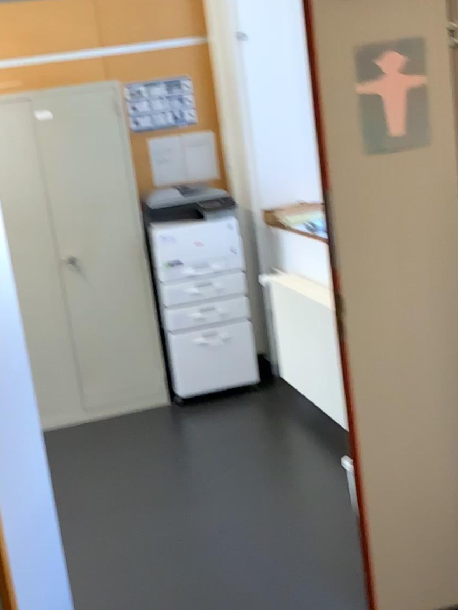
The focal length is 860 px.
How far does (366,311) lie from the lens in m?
2.51

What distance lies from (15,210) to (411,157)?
284cm

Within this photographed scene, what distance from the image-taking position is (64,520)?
361 cm

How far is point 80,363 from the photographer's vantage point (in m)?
4.93

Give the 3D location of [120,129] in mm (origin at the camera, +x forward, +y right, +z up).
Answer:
(4822, -611, 992)

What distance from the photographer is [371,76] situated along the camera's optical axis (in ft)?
7.83

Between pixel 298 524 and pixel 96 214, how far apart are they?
7.40 feet

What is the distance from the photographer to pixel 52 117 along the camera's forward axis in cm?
468

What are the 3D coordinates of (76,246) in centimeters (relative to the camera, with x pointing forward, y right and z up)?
(484, -86, 33)

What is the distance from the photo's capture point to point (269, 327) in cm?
467

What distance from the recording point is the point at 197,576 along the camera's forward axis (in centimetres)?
307

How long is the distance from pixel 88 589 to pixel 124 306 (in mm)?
2127

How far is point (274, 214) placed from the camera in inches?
190

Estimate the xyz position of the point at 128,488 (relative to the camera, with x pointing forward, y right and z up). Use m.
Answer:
(3.86, -0.45, -0.82)

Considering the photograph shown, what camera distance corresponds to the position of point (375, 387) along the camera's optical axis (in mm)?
2575
